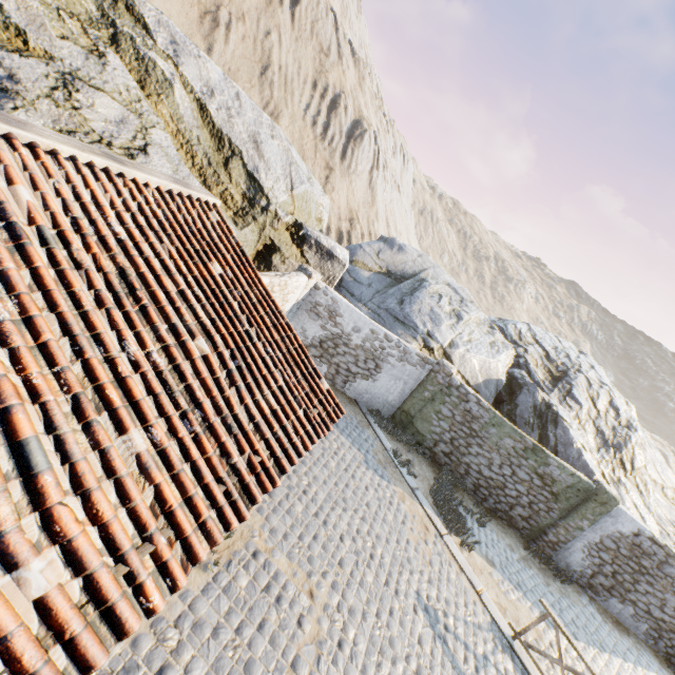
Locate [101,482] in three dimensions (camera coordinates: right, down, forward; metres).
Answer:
(-1.62, 1.00, 2.33)

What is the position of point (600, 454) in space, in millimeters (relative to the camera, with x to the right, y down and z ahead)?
(12792, 5665, 16406)

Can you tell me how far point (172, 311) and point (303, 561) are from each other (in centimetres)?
546

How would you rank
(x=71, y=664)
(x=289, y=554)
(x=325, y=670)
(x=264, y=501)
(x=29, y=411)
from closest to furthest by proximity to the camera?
1. (x=71, y=664)
2. (x=29, y=411)
3. (x=325, y=670)
4. (x=289, y=554)
5. (x=264, y=501)

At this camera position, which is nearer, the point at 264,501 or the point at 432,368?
the point at 264,501

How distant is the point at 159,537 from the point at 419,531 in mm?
8428

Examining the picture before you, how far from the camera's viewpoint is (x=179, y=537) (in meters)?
2.49

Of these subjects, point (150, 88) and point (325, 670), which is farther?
point (150, 88)

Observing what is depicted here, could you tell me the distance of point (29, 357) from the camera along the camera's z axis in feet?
7.63

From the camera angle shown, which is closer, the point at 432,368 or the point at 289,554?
the point at 289,554

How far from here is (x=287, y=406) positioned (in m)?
4.40

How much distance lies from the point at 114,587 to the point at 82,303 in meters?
2.13

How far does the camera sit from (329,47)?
3875 cm

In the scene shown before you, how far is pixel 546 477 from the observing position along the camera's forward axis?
37.2ft

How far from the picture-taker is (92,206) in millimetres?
3576

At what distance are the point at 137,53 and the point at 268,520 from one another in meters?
13.1

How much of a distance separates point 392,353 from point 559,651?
8.42 metres

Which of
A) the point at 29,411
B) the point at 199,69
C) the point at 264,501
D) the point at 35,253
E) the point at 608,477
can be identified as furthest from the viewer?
the point at 608,477

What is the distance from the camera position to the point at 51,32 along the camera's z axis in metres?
8.05

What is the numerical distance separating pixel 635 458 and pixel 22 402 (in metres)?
23.7

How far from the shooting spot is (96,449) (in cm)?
239

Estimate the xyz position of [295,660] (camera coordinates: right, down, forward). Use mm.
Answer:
(-628, 4871, 5086)

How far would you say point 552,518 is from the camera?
11.4 meters
